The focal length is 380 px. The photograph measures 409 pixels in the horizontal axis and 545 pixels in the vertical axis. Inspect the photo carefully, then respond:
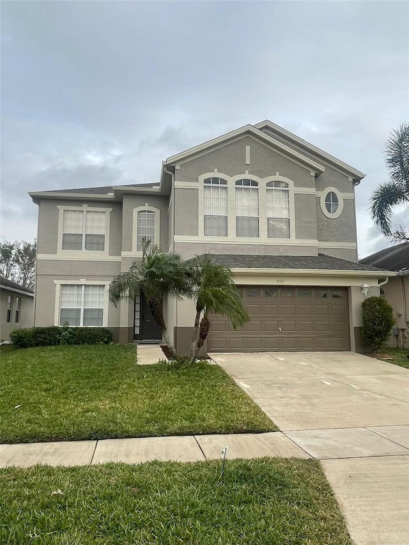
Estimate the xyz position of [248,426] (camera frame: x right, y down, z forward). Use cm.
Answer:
(65, 230, 571)

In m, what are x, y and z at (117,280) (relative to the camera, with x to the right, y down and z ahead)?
(-2.20, 0.19, 9.71)

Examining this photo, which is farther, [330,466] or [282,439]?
[282,439]

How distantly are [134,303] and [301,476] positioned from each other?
44.5ft

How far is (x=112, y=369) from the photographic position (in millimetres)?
9492

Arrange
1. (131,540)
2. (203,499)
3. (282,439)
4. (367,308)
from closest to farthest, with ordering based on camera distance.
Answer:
1. (131,540)
2. (203,499)
3. (282,439)
4. (367,308)

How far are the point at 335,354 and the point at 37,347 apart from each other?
11.0 metres

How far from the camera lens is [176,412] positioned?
620 centimetres

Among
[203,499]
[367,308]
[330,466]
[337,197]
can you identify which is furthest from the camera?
[337,197]

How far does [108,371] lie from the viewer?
363 inches

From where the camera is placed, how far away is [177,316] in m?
12.6

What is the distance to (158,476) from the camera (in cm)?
390

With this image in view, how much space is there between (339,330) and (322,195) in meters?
5.89

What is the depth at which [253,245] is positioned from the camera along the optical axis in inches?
570

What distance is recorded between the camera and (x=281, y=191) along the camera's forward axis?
14938mm

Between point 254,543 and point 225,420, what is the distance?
306 cm

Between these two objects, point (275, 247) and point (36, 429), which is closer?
point (36, 429)

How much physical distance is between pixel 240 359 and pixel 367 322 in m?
4.72

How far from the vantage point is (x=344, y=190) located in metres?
16.3

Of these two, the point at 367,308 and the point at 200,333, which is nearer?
the point at 200,333

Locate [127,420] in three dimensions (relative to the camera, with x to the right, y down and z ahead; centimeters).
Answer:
(-116, 222, 575)

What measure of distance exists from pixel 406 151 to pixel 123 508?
635 inches

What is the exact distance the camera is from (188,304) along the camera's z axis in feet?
41.5
